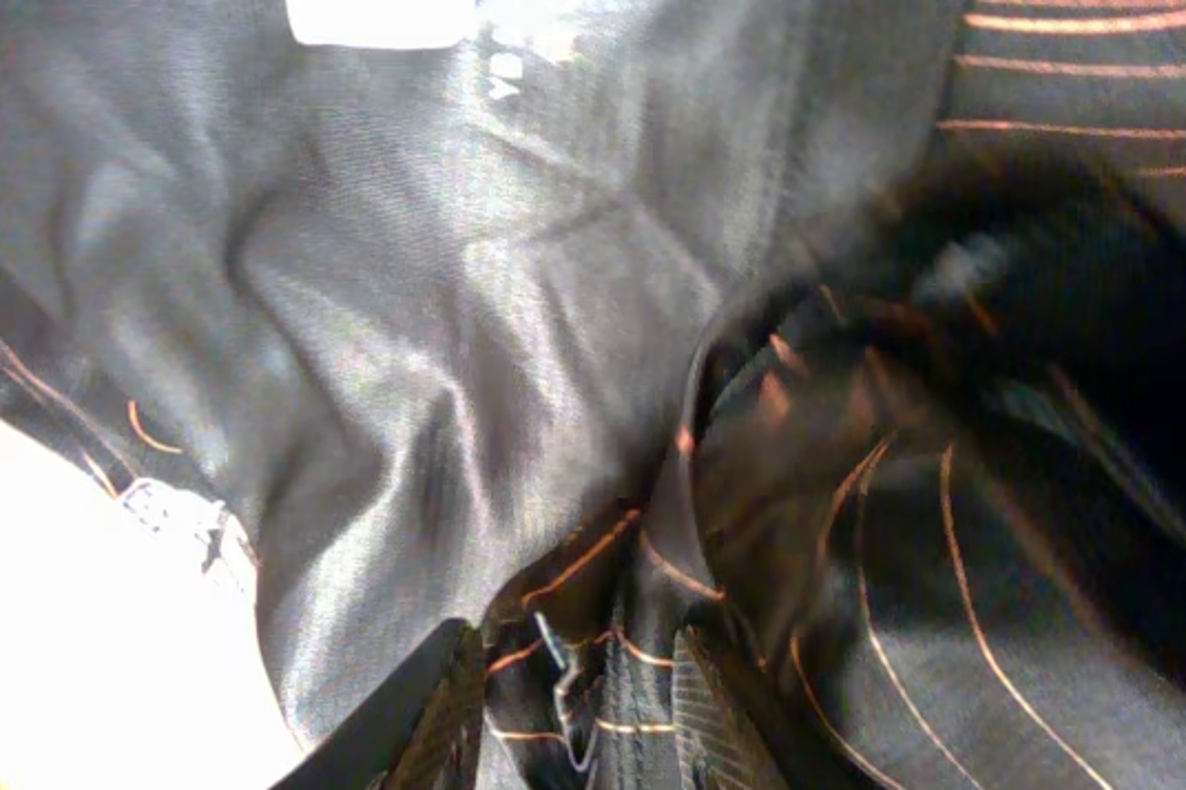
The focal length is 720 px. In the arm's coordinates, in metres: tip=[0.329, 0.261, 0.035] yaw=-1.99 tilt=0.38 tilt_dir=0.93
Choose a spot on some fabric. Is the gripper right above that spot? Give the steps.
Fabric: pixel (328, 277)
Spot straight below the gripper: (619, 582)
Gap right in the image ≈ -0.062 m
Gap up in the image ≈ 0.040 m
Image right, in the arm's axes = (cos(yaw), sin(yaw)) = (cos(-1.99), sin(-1.99)) = (-0.407, -0.913)
Image up, in the arm's axes = (-sin(yaw), cos(yaw)) = (0.913, -0.407)
Move = gap right × image right + gap up × image up = -0.062 × (-0.407, -0.913) + 0.040 × (0.913, -0.407) = (0.062, 0.040) m
Target = tip + move = (0.329, 0.261) + (0.062, 0.040) = (0.391, 0.301) m
Length of the move = √(0.062² + 0.040²) = 0.074 m
Lined up (within 0.02 m)? 0.074 ≥ 0.02, so no
